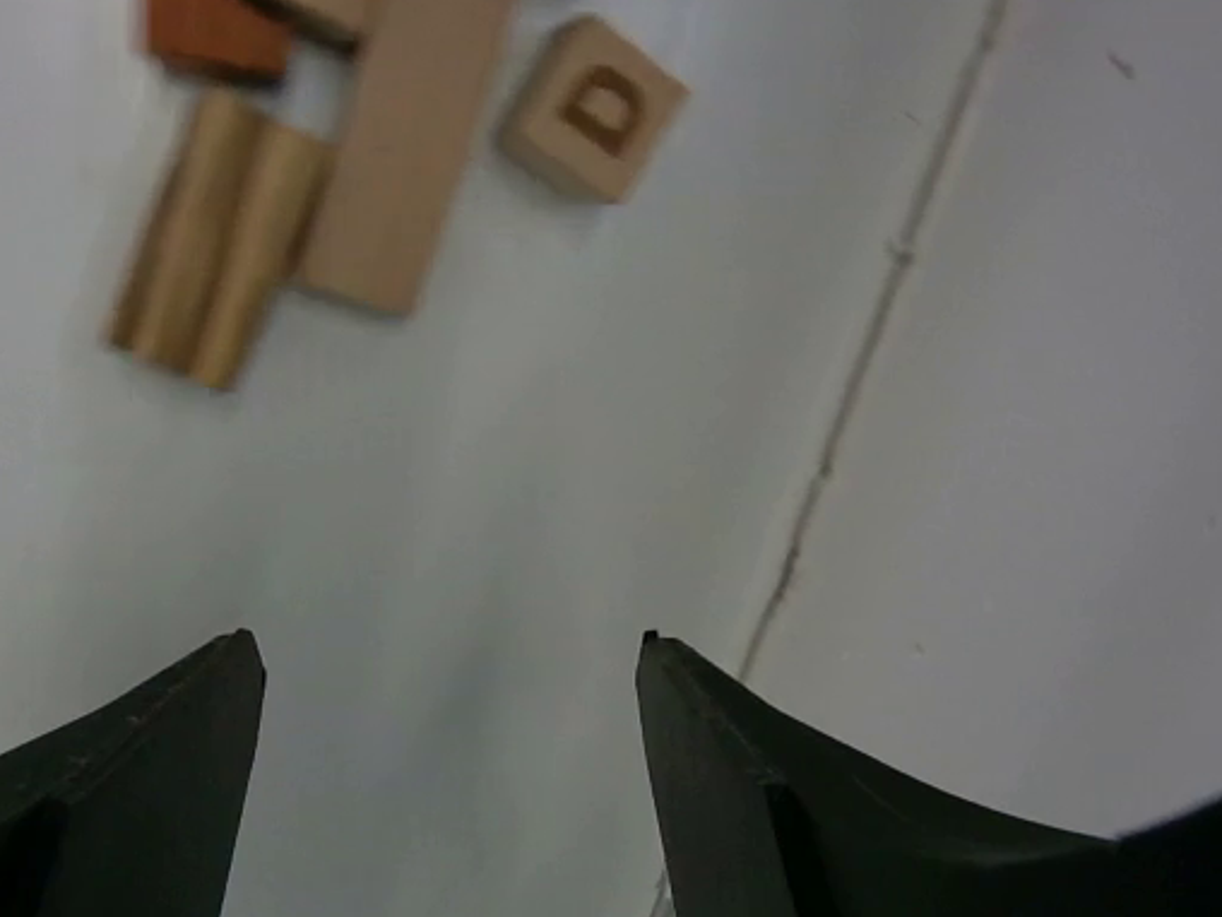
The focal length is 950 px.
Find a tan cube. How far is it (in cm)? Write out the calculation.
Position in the image: (592, 114)
Edges: (532, 76), (655, 148)
Apparent span = √((655 − 532)² + (148 − 76)²) = 143 px
True span ≈ 3.3 cm
Depth = focal length × true span ÷ apparent span = 950 × 3.3 ÷ 143 = 21.9 cm
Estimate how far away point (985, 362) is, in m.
0.28
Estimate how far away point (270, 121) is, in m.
0.20
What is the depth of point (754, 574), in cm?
29.7
